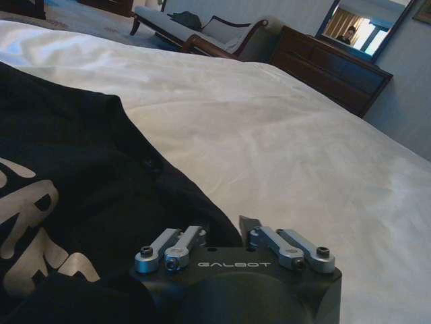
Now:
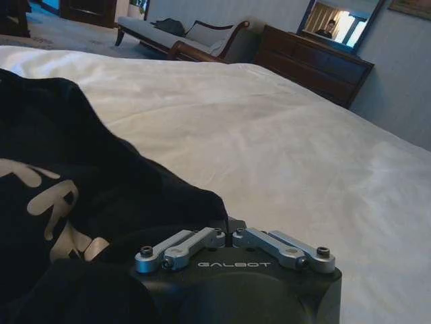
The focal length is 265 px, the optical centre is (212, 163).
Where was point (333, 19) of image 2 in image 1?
[352, 25]
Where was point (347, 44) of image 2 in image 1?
[366, 52]
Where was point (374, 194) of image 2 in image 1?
[394, 217]
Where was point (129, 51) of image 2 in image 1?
[143, 41]
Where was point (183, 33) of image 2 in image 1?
[199, 27]
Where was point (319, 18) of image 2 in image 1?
[339, 23]
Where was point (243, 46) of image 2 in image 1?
[259, 45]
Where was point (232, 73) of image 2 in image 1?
[247, 71]
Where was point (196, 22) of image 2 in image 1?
[213, 17]
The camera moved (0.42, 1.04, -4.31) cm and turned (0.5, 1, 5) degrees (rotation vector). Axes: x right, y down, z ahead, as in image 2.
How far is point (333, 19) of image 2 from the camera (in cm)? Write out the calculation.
In image 1: (352, 25)
Lens distortion: small
Without the rotation = (352, 25) rotated by (-0.5, -1, -5) degrees = (333, 18)
Disparity in y = 18 - 19 = -1 px, too small to triangulate
Depth ≈ 278.4 cm
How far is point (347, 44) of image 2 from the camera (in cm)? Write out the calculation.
In image 1: (366, 52)
Lens distortion: small
Without the rotation = (366, 52) rotated by (-0.5, -1, -5) degrees = (349, 43)
Disparity in x = 349 - 347 = 2 px, too small to triangulate
Depth ≈ 277.4 cm
